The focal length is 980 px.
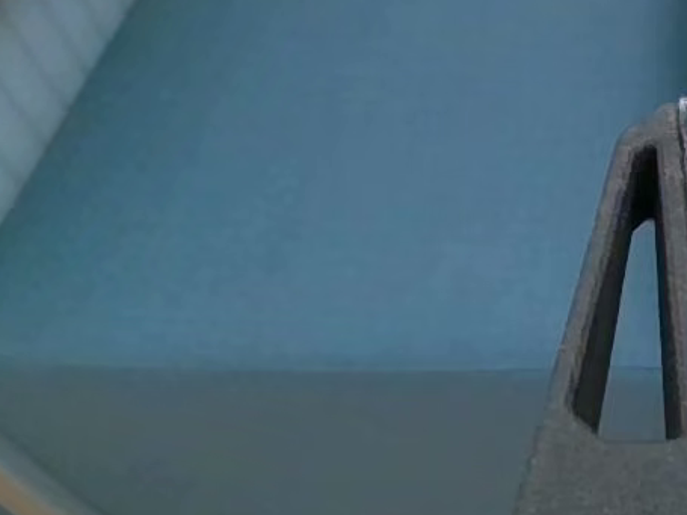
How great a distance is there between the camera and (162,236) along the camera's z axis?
70.6 centimetres

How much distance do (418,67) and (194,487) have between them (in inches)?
14.45

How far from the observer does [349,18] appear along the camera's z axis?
797 millimetres

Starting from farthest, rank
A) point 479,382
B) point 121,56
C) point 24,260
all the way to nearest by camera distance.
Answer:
point 121,56, point 24,260, point 479,382

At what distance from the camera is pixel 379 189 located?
680 mm

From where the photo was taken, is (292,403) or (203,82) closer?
(292,403)

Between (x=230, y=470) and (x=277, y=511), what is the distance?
0.287 ft

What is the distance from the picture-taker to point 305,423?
0.679m

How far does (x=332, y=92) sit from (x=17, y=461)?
13.68 inches

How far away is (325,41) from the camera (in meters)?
0.785

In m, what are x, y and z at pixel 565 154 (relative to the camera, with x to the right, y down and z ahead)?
(0.149, -0.070, 0.659)

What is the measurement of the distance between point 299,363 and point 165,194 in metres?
0.179

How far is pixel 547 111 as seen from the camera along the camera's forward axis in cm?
68.6

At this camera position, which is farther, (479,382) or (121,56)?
(121,56)

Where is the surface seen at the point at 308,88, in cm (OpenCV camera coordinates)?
(-2.4, -12.7, 75.8)

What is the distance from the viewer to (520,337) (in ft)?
1.932

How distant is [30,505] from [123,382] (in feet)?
0.725

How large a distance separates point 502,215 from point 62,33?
0.378 meters

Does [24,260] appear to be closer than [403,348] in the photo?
No

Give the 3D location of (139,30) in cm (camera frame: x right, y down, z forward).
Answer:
(-15.9, -18.5, 85.0)

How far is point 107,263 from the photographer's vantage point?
0.703 m

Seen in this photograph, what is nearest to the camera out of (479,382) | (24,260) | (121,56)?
(479,382)

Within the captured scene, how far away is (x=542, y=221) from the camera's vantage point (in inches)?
24.82
